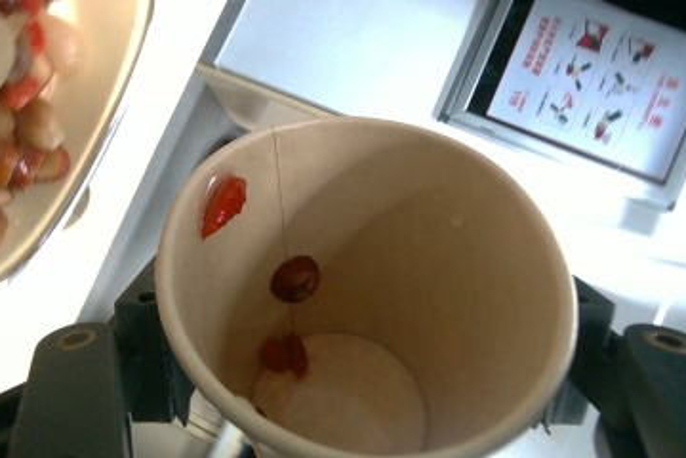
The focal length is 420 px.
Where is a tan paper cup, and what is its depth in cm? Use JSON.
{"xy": [368, 287], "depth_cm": 13.4}
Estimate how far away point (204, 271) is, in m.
0.086
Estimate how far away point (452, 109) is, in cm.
139.3
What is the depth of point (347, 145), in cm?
9.5
